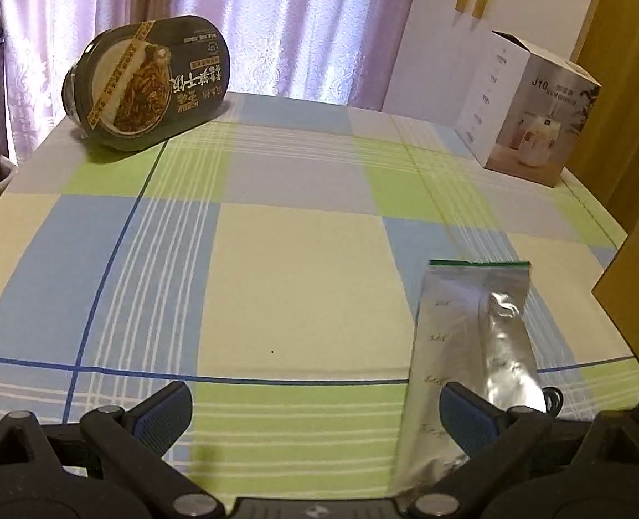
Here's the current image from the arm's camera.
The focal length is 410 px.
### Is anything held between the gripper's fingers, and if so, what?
No, nothing is held

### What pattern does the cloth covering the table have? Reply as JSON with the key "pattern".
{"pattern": "checked"}

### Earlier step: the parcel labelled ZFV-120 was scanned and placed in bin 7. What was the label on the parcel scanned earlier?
The parcel was labelled ZFV-120.

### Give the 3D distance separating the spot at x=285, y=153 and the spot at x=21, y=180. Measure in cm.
27.7 cm

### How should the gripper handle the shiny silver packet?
Grip it gently, without puncturing it

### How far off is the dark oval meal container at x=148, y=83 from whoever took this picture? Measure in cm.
36.1 cm

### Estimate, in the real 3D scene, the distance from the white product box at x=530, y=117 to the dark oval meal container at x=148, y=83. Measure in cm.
46.4 cm

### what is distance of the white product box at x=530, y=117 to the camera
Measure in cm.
47.8 cm

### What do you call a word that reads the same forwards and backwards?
A palindrome

